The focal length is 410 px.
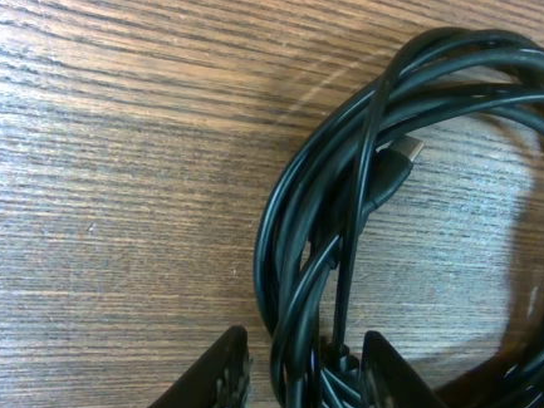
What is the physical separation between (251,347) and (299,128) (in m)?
0.064

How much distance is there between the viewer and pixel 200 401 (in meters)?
0.062

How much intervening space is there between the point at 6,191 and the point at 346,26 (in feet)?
0.307

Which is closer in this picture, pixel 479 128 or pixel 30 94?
pixel 30 94

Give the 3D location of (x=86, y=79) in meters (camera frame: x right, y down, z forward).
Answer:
(-0.043, -0.029, 0.100)

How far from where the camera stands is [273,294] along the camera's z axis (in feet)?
0.352

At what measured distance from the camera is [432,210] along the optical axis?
4.85 inches

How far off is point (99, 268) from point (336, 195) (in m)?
0.062

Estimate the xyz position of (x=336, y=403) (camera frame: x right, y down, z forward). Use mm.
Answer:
(18, 57, 113)

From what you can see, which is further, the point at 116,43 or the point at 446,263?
the point at 446,263

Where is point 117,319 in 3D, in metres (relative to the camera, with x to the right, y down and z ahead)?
(-0.040, 0.030, 0.110)

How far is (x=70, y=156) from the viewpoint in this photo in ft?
0.334

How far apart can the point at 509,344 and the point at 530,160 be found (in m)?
0.066

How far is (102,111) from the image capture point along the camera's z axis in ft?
0.333

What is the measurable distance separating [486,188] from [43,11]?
0.130 m

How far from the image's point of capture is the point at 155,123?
10.4 cm

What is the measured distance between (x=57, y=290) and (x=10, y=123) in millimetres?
41

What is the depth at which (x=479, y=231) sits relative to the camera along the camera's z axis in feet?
0.419

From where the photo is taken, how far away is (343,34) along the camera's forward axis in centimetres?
10.9

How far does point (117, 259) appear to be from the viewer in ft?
0.353
